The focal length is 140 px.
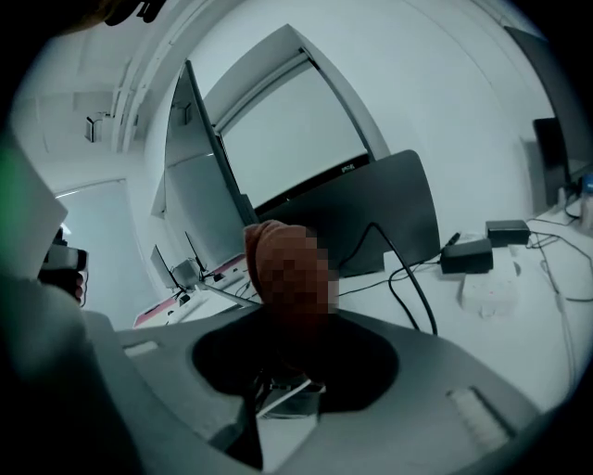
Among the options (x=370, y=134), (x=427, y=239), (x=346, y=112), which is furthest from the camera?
(x=346, y=112)

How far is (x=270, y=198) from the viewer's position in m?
0.73

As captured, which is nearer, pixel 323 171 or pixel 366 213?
pixel 366 213

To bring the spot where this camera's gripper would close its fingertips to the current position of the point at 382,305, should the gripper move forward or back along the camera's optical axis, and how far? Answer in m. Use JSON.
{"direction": "forward", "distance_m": 0.116}

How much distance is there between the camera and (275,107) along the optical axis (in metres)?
0.57

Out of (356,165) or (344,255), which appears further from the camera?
(356,165)

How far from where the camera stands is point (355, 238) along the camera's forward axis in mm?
316

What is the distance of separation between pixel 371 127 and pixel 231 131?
81.4 cm

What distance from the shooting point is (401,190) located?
9.48 inches

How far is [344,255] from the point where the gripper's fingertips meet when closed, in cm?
26.7

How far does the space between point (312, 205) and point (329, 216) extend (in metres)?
0.05

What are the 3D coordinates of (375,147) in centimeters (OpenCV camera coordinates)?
(26.9, -30.4, 39.7)

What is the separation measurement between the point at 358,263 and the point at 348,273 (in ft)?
0.13

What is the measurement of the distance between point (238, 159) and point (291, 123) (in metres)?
0.38

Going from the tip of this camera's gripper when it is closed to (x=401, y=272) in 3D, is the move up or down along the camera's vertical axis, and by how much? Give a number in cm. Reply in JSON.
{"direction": "down", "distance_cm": 3.0}

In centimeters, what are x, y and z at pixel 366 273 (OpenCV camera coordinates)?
(18.1, 9.6, 33.9)

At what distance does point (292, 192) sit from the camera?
0.67 meters

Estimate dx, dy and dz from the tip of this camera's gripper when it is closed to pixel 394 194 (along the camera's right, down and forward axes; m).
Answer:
(0.208, -0.140, 0.143)

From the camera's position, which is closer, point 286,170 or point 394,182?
point 394,182

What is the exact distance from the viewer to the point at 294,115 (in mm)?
549

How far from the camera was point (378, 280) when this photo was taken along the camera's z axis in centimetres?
29.5

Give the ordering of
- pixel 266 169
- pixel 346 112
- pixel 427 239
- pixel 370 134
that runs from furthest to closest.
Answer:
1. pixel 266 169
2. pixel 346 112
3. pixel 370 134
4. pixel 427 239

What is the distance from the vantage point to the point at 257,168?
707mm

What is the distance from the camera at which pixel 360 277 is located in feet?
1.11

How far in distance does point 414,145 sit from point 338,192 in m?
0.24

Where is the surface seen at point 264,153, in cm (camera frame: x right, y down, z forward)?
(-17.4, -43.8, 66.6)

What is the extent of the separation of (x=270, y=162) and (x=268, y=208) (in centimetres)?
24.2
